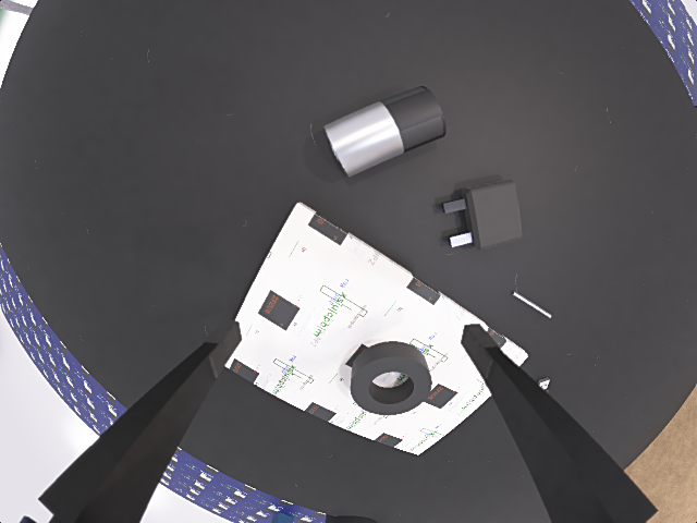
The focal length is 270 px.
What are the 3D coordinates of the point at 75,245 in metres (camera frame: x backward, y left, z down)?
(-0.191, 0.305, -0.018)

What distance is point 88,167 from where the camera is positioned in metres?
0.17

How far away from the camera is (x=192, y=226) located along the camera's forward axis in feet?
0.58

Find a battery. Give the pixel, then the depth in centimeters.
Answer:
[386, 130], 12.5 centimeters

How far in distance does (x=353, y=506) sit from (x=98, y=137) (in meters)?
0.55

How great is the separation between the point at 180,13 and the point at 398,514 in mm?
672

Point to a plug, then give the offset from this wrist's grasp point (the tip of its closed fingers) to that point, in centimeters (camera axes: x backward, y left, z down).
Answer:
(488, 215), offset (-2.9, -8.5, -6.3)

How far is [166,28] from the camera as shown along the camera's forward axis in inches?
5.14

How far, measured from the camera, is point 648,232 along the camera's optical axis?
0.15m

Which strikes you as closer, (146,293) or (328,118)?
(328,118)

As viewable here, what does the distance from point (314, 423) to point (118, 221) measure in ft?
0.86

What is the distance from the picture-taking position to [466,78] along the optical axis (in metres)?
0.14

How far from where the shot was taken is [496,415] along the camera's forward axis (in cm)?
21.6

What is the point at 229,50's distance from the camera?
0.14 meters

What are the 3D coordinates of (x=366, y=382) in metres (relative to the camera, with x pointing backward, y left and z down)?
(-0.173, -0.012, 0.084)

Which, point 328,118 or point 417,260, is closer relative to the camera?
point 328,118

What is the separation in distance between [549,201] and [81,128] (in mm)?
434

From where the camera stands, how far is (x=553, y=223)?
162 millimetres

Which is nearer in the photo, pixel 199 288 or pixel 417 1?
pixel 417 1

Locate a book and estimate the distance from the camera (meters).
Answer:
(346, 314), 0.180 meters
